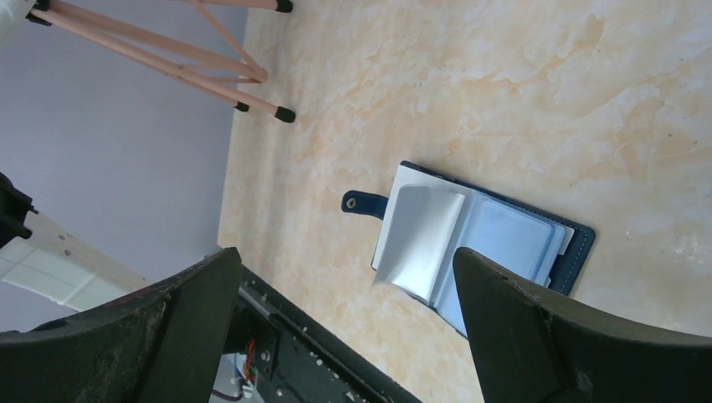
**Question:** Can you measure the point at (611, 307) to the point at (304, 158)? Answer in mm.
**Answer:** 380

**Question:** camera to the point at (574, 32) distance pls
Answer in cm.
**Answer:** 22.4

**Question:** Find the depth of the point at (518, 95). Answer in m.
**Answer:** 0.250

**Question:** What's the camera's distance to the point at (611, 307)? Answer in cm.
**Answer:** 19.5

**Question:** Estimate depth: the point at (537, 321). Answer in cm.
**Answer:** 8.2

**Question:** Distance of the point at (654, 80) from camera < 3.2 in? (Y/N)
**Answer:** N

